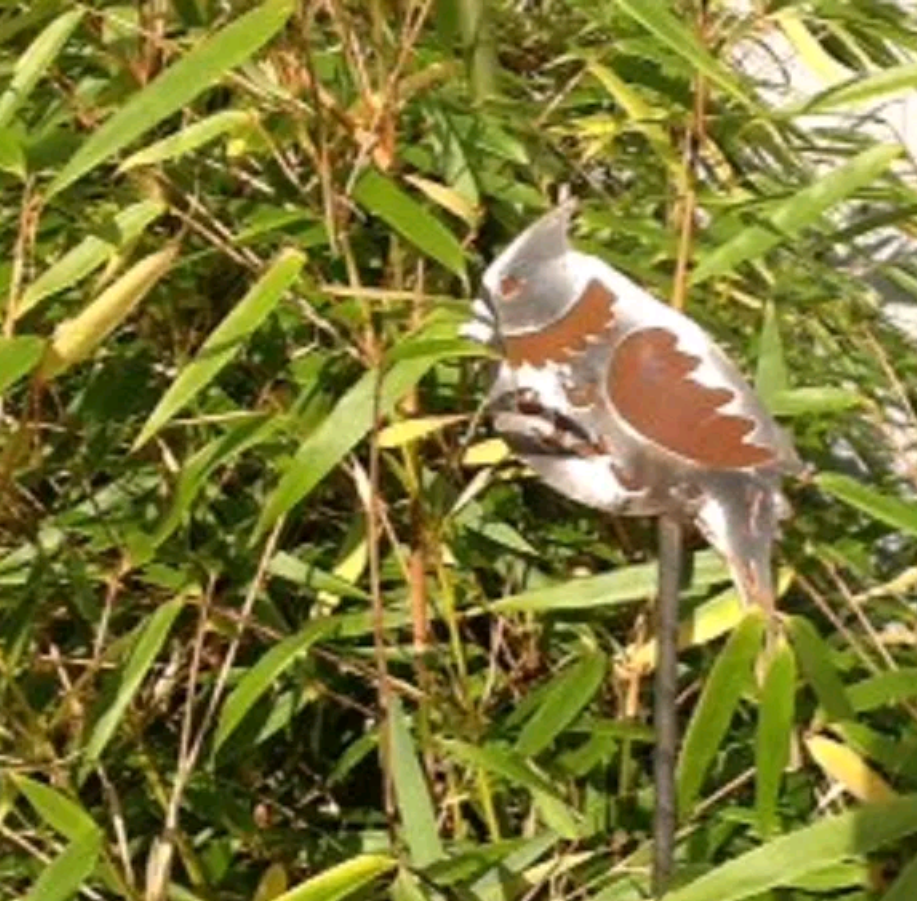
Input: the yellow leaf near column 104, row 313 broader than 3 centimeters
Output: Nope.
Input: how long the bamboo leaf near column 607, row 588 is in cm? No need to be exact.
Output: 11
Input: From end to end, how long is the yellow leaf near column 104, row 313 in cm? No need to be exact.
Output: 8
